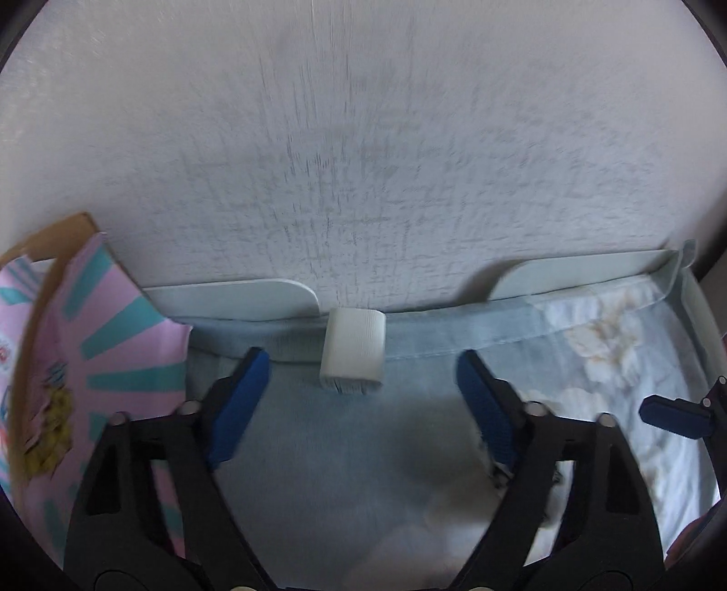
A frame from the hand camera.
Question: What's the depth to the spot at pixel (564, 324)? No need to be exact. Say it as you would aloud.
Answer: Sixteen centimetres.

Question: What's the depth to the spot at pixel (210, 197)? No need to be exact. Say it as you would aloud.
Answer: Eleven centimetres.

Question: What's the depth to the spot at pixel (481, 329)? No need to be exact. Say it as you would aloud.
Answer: Sixteen centimetres.

